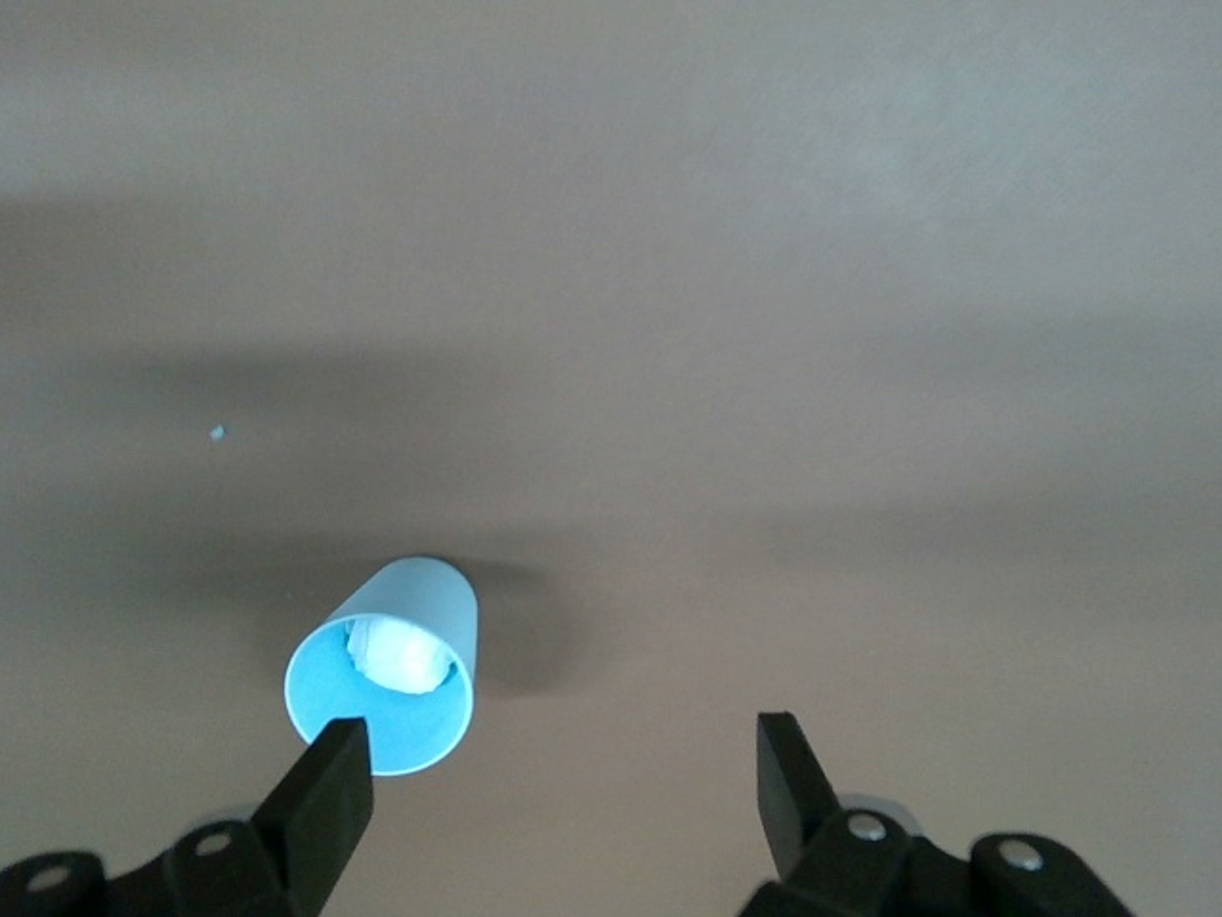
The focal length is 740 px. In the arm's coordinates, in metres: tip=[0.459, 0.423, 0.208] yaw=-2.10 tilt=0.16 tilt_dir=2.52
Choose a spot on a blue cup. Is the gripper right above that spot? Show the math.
Blue cup: at (417, 597)
Spot straight below the gripper: (595, 472)
Gap right in the image ≈ -0.076 m
Gap up in the image ≈ -0.040 m
Image right, in the arm's axes = (cos(yaw), sin(yaw)) = (cos(-2.10), sin(-2.10)) = (-0.505, -0.863)
Image up, in the arm's axes = (-sin(yaw), cos(yaw)) = (0.863, -0.505)
Move = gap right · image right + gap up · image up = -0.076 · (-0.505, -0.863) + (-0.040) · (0.863, -0.505) = (0.004, 0.086) m
Goal = tip + move = (0.459, 0.423) + (0.004, 0.086) = (0.463, 0.509) m
Distance to move = √(0.004² + 0.086²) = 0.086 m
Lined up (within 0.02 m)? 0.086 ≥ 0.02, so no
